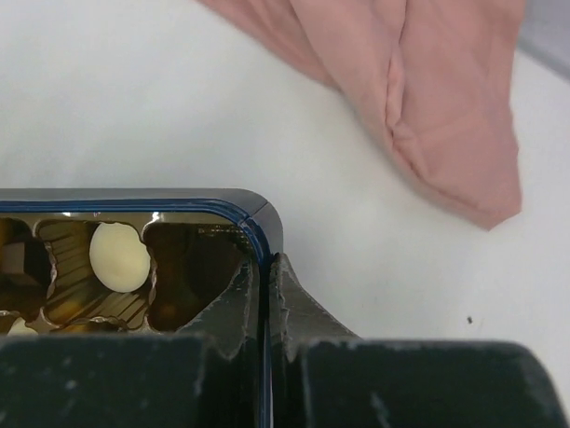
In terms of distance to the camera, between the spot at (16, 250) and the spot at (512, 131) the larger belongs to the spot at (512, 131).
The z-distance from the camera to the spot at (120, 233) is 0.170 m.
Along the camera's viewing axis, the spot at (386, 250) is 0.309 m out.
From the camera's viewpoint, the closer of the spot at (145, 248) and the spot at (531, 80) is the spot at (145, 248).
